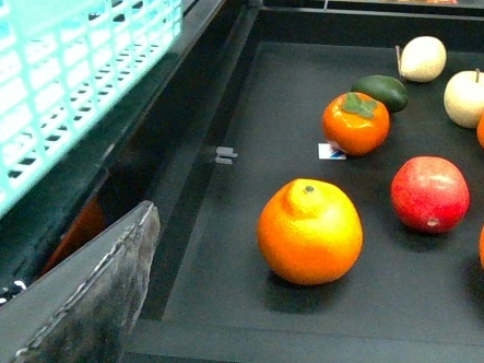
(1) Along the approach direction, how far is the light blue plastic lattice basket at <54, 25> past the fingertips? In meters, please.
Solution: ~0.165 meters
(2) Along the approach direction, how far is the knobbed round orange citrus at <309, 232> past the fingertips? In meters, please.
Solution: ~0.215 meters
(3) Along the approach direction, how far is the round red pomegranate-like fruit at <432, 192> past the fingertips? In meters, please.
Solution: ~0.285 meters
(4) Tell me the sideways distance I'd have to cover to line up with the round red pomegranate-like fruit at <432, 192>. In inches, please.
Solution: 5.5 inches right
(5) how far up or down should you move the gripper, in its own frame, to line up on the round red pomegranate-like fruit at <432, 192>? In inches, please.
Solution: 8.6 inches down
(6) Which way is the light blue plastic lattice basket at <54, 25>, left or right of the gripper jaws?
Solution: left
